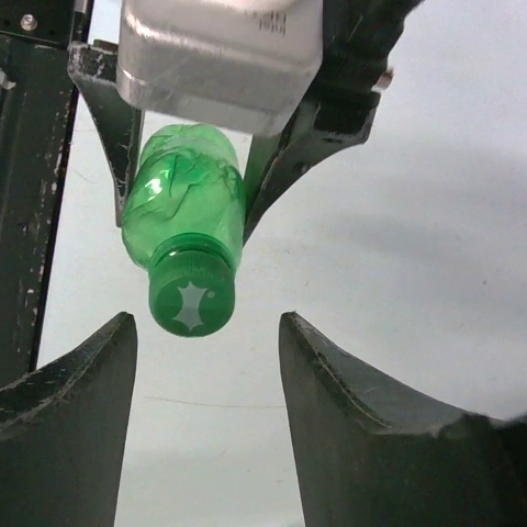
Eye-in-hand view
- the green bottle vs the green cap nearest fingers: The green cap.
